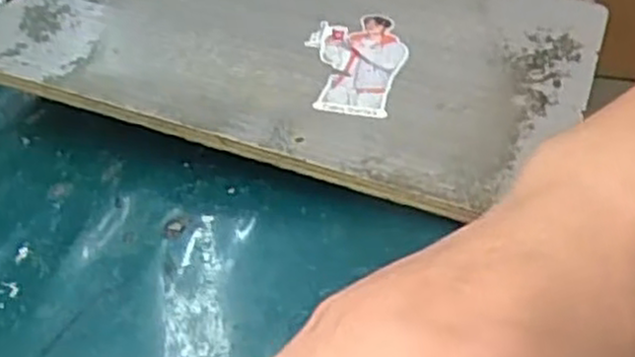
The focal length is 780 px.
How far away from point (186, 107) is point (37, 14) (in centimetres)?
11.8

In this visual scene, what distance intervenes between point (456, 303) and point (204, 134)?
0.195m

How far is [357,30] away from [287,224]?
0.129m

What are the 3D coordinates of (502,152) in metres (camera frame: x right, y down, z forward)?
(0.082, -0.012, 0.345)

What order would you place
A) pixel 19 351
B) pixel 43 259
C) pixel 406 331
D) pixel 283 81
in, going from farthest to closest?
pixel 283 81
pixel 43 259
pixel 19 351
pixel 406 331

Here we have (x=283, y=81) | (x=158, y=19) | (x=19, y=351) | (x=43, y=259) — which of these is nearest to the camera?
(x=19, y=351)

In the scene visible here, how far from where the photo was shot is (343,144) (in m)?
0.344

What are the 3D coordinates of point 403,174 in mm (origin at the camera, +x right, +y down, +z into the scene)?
(37, -2, 332)

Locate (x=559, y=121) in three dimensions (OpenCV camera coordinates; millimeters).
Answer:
(114, -27, 361)

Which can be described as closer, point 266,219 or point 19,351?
point 19,351

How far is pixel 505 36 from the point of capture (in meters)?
0.415

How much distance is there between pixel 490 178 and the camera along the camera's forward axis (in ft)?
1.089

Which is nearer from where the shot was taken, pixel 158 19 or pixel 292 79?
pixel 292 79

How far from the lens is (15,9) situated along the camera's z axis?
0.419m

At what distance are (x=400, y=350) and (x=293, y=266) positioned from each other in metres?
0.151

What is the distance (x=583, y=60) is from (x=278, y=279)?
0.666ft

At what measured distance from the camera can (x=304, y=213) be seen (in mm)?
344

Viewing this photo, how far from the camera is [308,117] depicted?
0.359 m

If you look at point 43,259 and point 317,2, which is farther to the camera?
point 317,2

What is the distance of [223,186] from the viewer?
362 mm

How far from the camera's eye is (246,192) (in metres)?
0.357

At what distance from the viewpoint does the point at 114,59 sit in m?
0.389

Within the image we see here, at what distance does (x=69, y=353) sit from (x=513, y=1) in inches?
11.87
